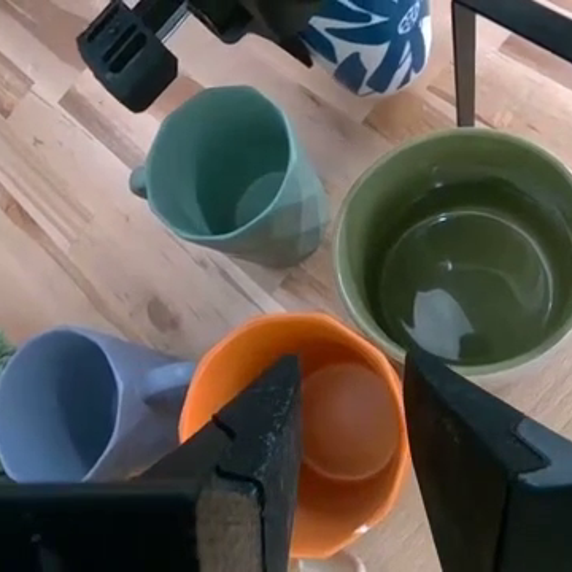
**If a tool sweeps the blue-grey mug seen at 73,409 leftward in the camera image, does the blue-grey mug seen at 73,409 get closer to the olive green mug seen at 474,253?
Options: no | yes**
no

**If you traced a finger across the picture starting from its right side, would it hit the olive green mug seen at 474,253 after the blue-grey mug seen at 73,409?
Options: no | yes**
no

